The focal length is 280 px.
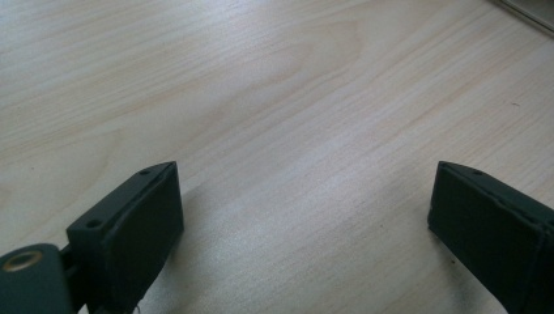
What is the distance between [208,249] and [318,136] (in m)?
0.062

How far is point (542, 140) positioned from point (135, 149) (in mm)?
173

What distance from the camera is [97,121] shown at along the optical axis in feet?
0.410

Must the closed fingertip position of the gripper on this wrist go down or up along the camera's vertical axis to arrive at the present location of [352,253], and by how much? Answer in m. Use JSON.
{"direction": "down", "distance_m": 0.026}

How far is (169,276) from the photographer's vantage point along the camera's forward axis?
0.096 metres

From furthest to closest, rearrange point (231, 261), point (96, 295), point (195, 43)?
point (195, 43) > point (231, 261) > point (96, 295)

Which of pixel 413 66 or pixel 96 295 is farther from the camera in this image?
pixel 413 66

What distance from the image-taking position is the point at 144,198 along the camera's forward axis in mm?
70

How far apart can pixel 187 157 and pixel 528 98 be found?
0.157m

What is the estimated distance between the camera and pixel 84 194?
0.109m

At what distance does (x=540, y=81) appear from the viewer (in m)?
0.135

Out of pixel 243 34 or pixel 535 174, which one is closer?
pixel 535 174

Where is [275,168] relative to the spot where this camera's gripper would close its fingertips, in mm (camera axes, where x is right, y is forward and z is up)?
(-10, 1, 3)

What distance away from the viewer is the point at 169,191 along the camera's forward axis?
82mm

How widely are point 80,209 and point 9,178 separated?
0.112 ft

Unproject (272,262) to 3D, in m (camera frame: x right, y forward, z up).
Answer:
(-0.002, 0.098, -0.036)

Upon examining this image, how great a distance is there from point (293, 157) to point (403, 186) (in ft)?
0.146

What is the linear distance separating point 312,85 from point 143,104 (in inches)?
3.10

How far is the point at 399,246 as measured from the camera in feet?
0.329

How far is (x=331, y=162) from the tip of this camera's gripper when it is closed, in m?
0.014

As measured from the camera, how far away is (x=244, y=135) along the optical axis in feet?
0.398

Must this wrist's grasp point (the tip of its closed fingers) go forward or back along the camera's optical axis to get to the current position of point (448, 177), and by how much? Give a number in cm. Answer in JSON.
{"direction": "back", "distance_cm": 3.3}

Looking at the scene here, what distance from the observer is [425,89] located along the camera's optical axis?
0.437 ft

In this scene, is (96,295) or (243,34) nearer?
(96,295)

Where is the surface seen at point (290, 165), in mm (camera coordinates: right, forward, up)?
(5, 115, -3)

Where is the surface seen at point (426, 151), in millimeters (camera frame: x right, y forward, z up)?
(62, 118, 3)

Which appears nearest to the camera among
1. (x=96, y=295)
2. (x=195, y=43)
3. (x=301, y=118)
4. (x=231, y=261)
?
(x=96, y=295)
